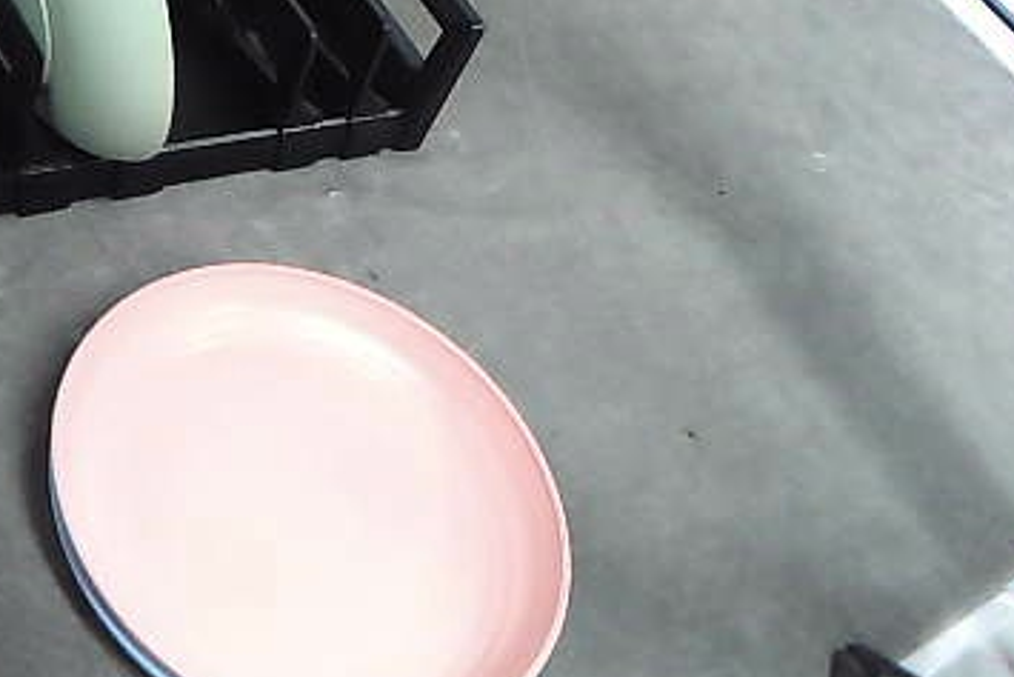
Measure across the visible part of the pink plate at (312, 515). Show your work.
Real size ≈ 19.9 cm
Opposite edges: (82, 348), (538, 667)
Size in pixels = √((538 - 82)² + (667 - 348)²) = 557 px
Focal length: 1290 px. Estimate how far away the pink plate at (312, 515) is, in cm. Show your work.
Depth = focal length × real size / size in pixels = 1290 × 19.9 / 557 = 46.1 cm
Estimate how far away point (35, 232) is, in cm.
53.3
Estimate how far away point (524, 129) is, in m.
0.70
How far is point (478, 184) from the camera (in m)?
0.66
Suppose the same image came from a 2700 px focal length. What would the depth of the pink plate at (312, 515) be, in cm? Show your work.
Depth = focal length × real size / size in pixels = 2700 × 19.9 / 557 = 96.5 cm
